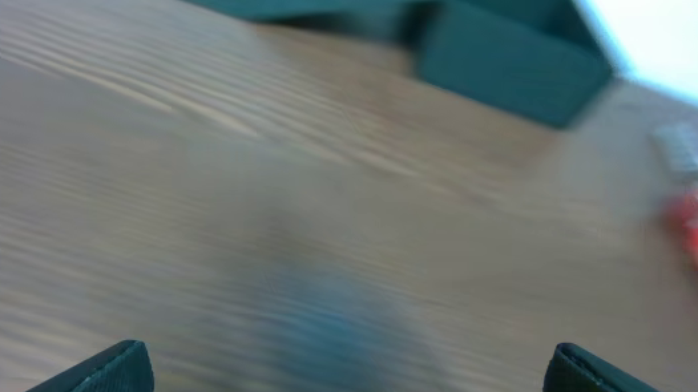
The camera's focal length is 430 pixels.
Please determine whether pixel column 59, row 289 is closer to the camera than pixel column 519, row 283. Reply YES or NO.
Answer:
YES
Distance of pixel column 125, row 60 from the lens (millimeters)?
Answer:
about 313 mm
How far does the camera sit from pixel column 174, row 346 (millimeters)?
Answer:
about 198 mm
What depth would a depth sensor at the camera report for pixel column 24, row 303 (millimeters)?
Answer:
about 190 mm
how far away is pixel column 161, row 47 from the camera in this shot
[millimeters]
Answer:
about 335 mm
